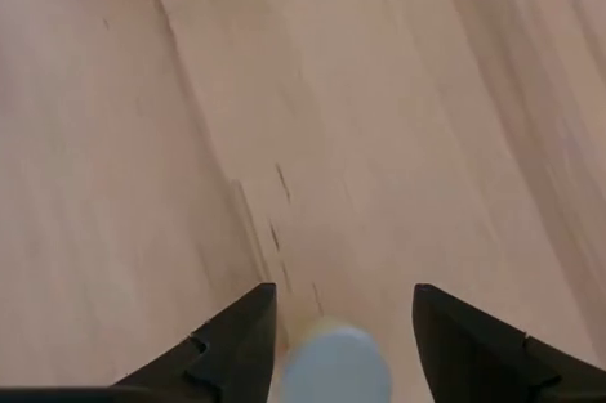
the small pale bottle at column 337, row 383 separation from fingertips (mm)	21
